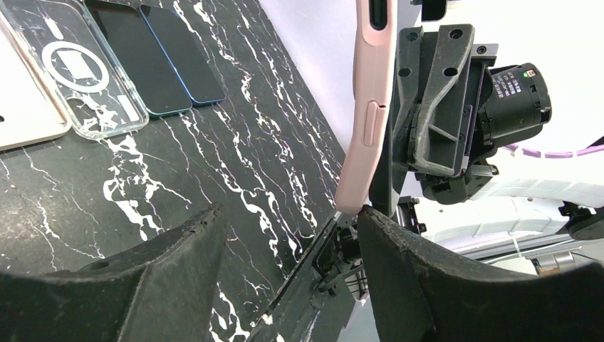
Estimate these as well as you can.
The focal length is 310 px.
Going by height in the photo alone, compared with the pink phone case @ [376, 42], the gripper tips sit lower.
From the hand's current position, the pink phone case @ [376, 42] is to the right.
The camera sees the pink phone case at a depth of 94 mm.
